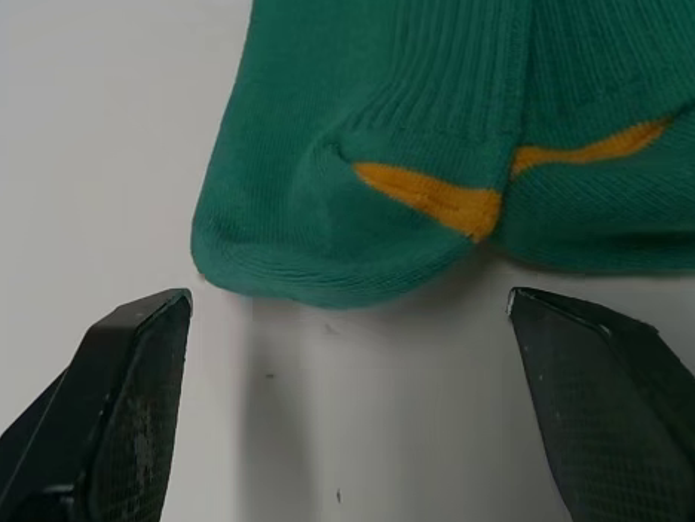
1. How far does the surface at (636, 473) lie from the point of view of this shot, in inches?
2.6 in
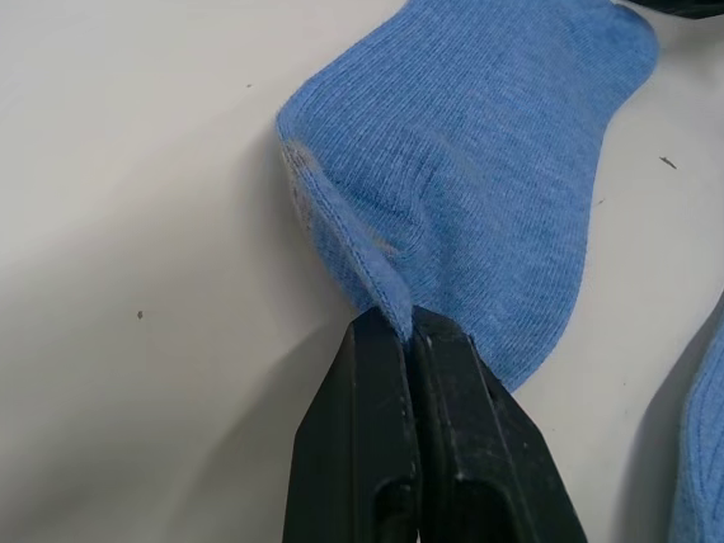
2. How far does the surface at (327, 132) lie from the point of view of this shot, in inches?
4.4 in
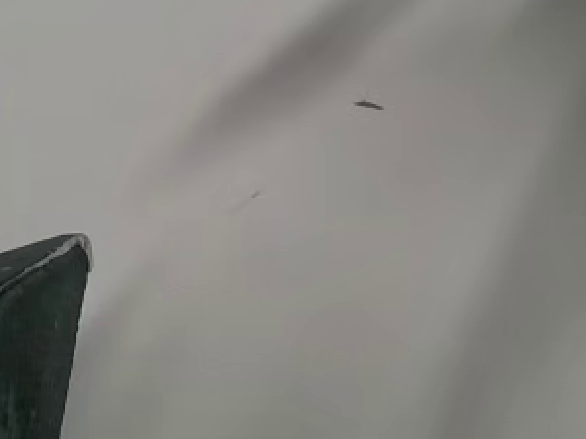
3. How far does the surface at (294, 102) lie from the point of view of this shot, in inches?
7.8 in
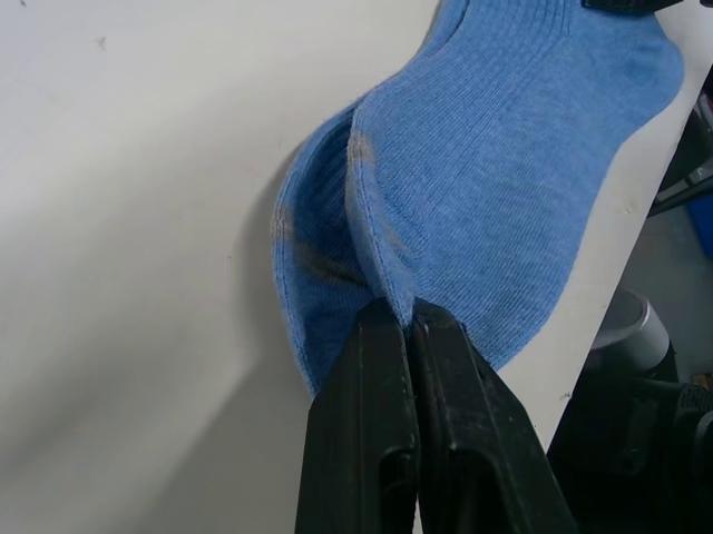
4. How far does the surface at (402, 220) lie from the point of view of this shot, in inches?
4.4 in
